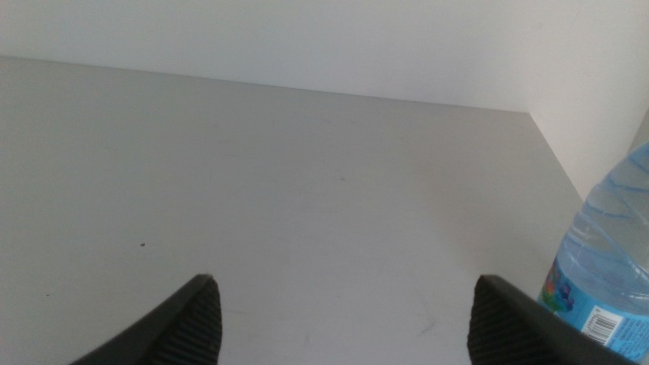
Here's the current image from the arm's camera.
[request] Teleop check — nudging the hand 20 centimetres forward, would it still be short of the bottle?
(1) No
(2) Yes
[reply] (1) No
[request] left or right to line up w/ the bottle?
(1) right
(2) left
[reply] (1) right
